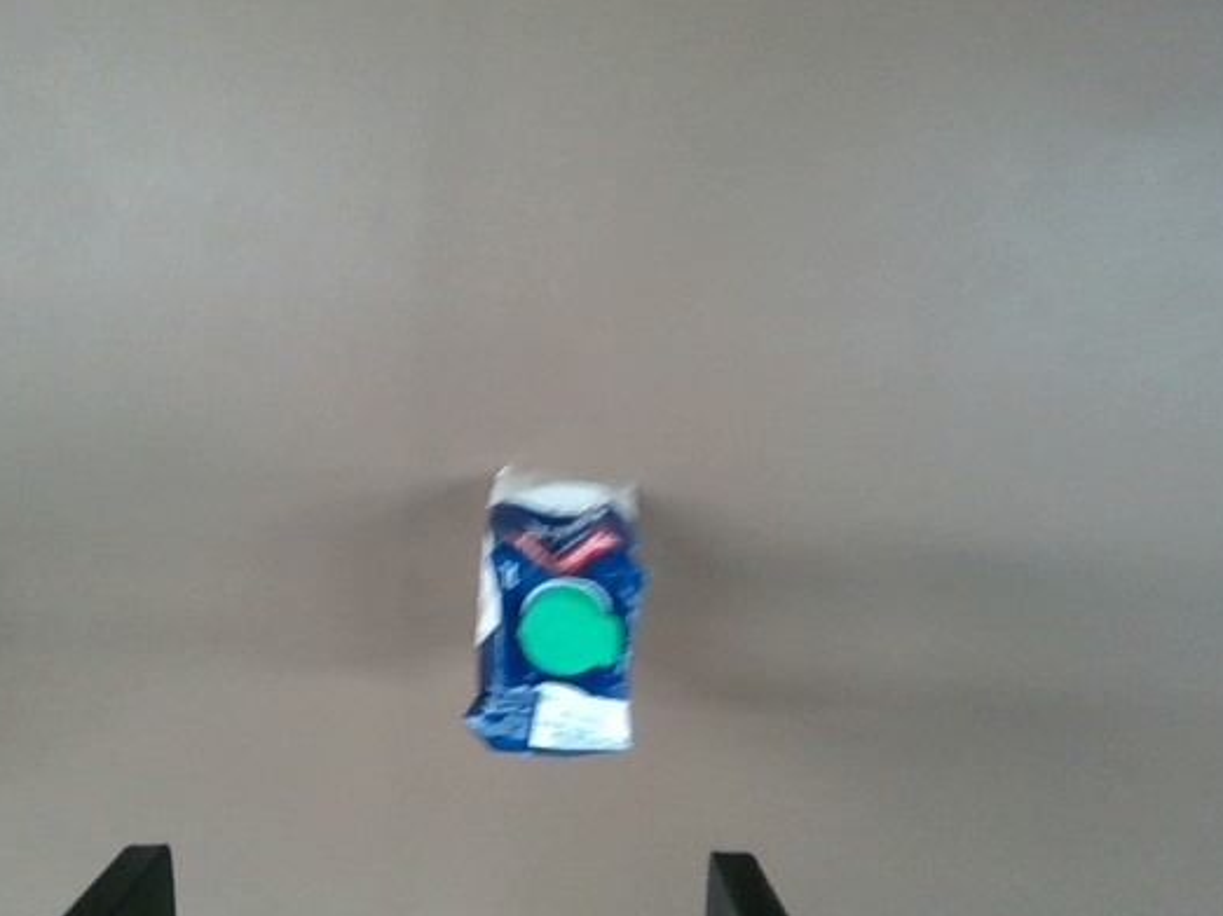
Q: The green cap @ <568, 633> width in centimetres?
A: 3.7 centimetres
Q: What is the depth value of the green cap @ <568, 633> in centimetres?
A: 32.4 centimetres
